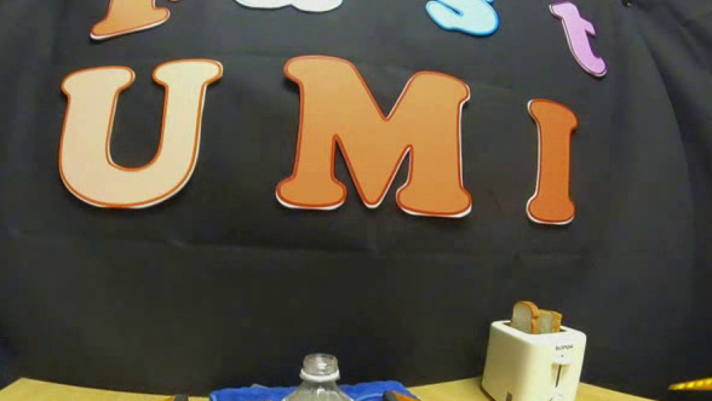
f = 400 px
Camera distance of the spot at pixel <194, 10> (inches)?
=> roughly 25.5 in
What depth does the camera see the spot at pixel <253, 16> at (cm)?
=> roughly 66.3 cm
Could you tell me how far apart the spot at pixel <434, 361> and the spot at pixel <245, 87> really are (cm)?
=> roughly 65.4 cm
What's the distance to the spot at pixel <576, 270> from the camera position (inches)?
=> roughly 29.8 in
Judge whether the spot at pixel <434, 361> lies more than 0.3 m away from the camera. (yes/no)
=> yes
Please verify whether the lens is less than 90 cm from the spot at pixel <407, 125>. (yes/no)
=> yes
